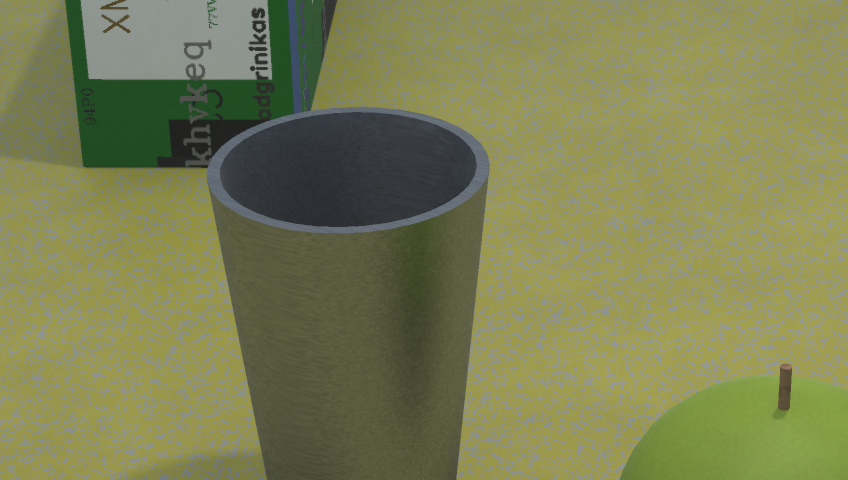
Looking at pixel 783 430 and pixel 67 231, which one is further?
pixel 67 231

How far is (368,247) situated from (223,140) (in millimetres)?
240

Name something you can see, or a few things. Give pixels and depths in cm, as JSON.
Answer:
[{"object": "cup", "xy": [356, 295], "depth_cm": 50.8}]

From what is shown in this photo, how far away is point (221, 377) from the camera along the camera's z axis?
0.623m

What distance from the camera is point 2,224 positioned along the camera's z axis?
707 millimetres

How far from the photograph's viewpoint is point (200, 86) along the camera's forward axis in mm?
724

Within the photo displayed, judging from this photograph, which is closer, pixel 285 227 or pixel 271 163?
pixel 285 227

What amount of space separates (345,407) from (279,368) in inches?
0.70

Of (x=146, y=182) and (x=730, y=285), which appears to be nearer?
(x=730, y=285)

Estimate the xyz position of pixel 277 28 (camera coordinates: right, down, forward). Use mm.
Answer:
(-46, -67, 713)

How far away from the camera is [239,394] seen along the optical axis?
615mm

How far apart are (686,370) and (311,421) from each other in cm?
13.4

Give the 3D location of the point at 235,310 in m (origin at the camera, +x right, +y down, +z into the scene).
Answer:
(-0.045, 0.017, 0.534)

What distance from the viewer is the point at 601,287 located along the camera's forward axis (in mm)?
662

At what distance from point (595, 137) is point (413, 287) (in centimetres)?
25.2

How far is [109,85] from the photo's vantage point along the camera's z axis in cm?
72.5

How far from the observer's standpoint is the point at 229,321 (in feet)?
2.133

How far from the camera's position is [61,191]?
0.726m
